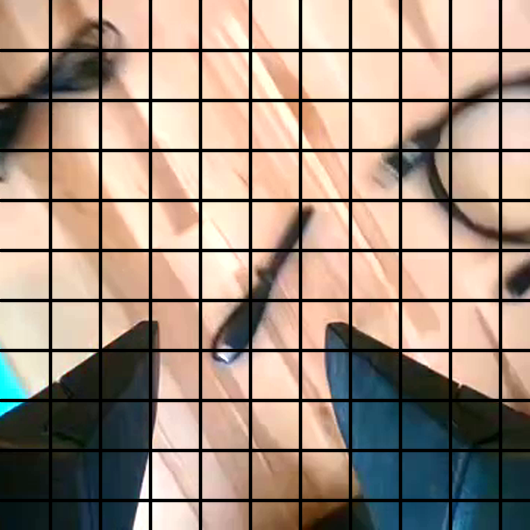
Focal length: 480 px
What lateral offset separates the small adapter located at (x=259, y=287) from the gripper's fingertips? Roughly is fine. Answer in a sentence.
Taken left-right from the claw, the small adapter located at (x=259, y=287) is located 23 millimetres right.
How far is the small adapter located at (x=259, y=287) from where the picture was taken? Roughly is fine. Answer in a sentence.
Judging by eye, the small adapter located at (x=259, y=287) is 310 millimetres from the camera.
